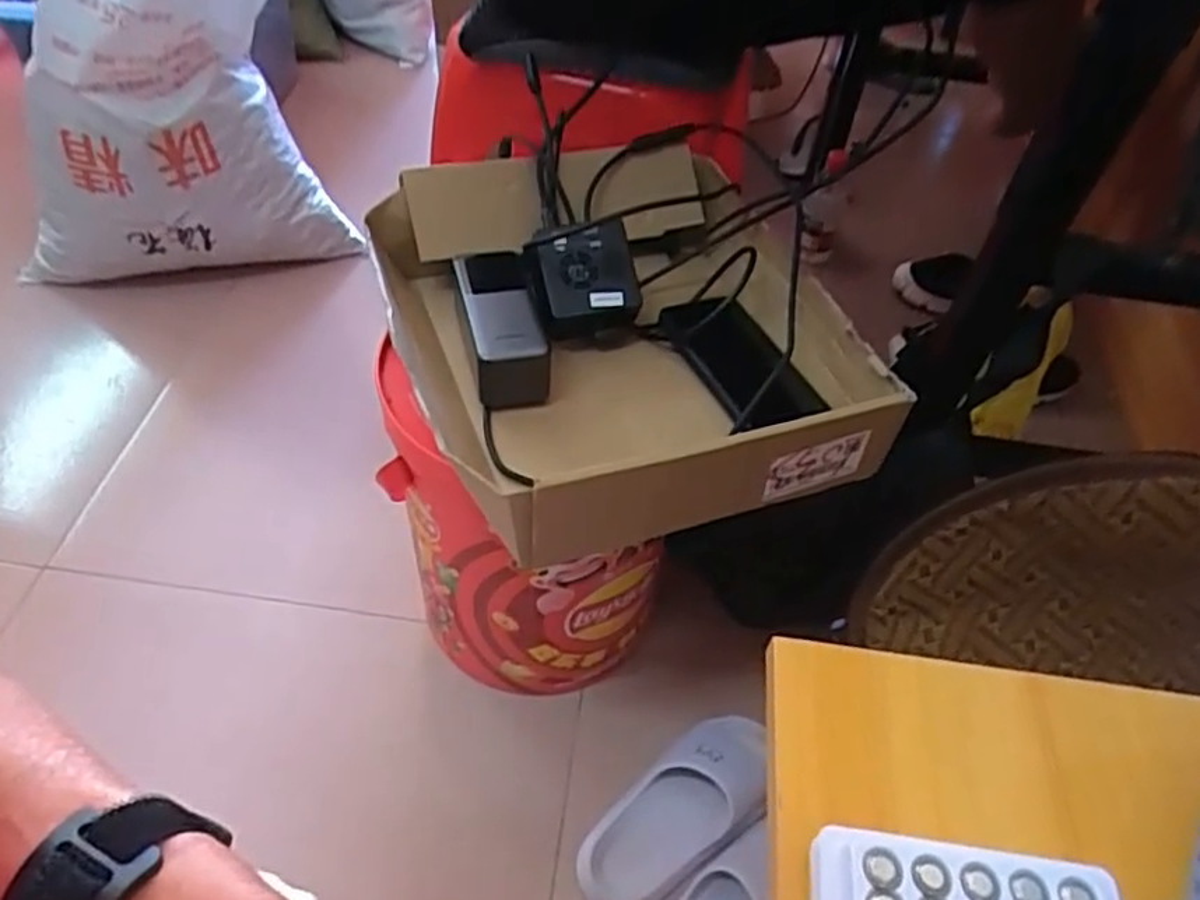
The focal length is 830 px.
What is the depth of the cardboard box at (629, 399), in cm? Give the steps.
Edge pixels: (413, 392), (816, 276)
True size ≈ 32.4 cm
Size in the image = √((816 − 413)² + (392 − 276)²) = 419 px
Depth = focal length × true size ÷ size in the image = 830 × 32.4 ÷ 419 = 64.2 cm
